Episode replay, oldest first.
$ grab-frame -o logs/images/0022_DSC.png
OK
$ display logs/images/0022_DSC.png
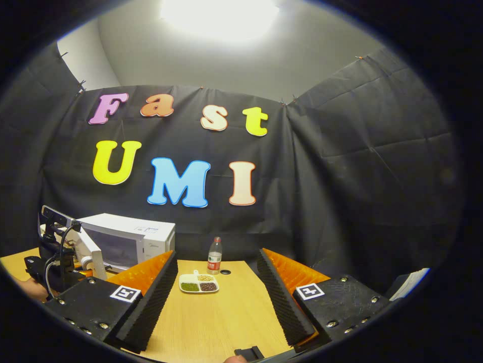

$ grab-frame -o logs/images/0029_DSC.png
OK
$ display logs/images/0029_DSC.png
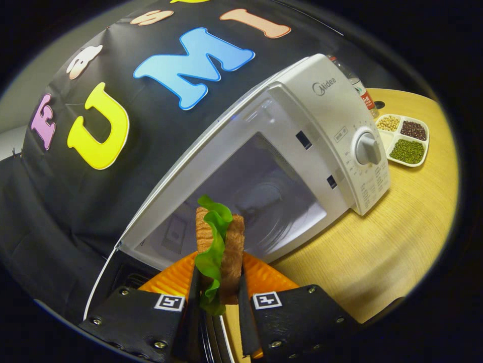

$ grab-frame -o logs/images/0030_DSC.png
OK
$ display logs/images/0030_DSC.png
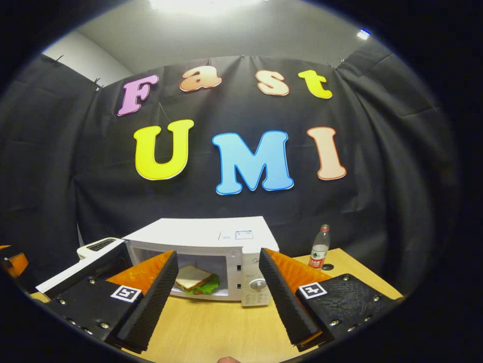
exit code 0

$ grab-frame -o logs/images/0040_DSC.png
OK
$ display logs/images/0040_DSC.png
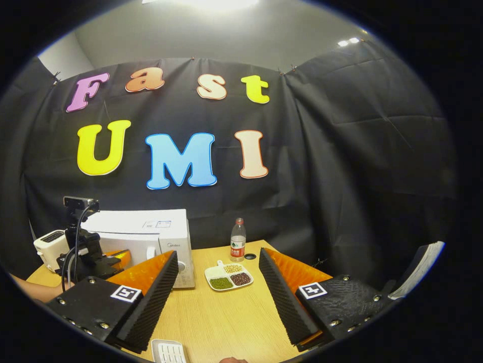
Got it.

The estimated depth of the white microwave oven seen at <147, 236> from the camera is 0.34 m.
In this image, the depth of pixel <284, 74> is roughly 0.96 m.
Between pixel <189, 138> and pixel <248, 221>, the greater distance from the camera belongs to pixel <248, 221>.
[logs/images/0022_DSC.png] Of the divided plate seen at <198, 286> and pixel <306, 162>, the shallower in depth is the divided plate seen at <198, 286>.
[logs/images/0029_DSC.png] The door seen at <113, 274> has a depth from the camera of 0.13 m.
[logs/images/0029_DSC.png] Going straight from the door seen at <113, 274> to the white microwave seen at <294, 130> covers 0.29 m.
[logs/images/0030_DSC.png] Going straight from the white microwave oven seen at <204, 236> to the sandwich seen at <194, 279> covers 0.16 m.
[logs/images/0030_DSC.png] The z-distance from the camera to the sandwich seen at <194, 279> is 0.37 m.
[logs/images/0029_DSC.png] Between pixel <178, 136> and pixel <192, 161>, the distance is 0.35 m.
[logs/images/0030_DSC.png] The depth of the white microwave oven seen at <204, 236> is 0.40 m.
